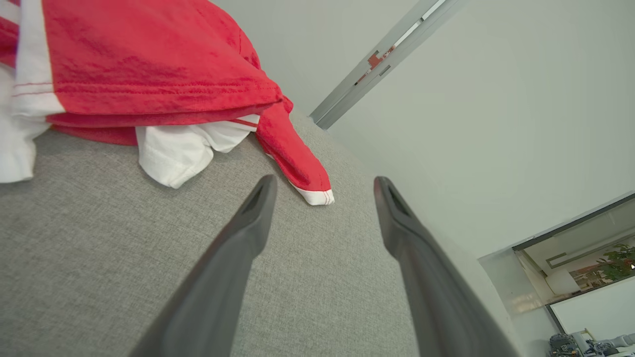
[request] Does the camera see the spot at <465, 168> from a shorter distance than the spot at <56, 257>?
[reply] Nope
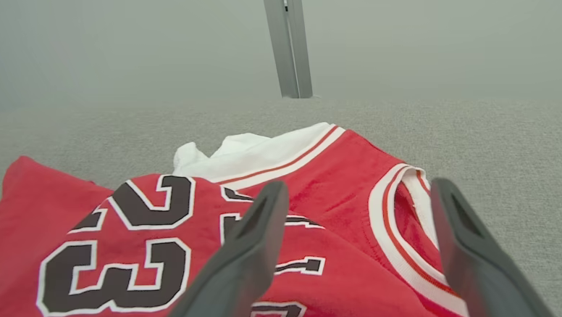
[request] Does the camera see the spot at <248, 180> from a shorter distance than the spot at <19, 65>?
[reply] Yep
